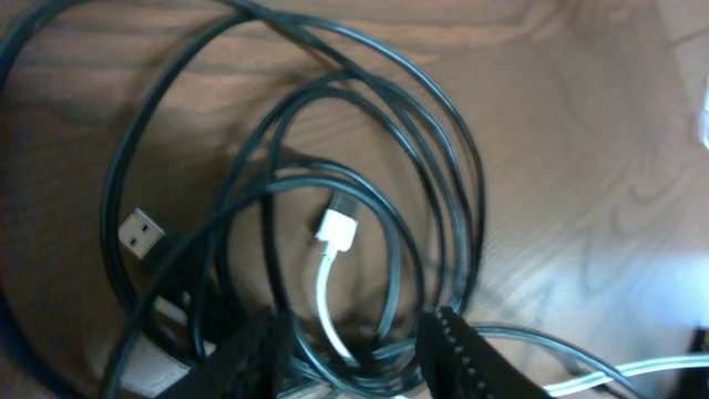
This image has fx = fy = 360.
**Question:** Does pixel 514,304 fall at a range of less than 40 cm from the camera? (Y/N)
**Answer:** Y

**Question:** Let me know the depth of pixel 573,104. [cm] Round it.
**Answer:** I'd say 35 cm.

**Question:** How far away does pixel 294,286 sit from the point where this was shot? [cm] Round it.
**Answer:** About 15 cm.

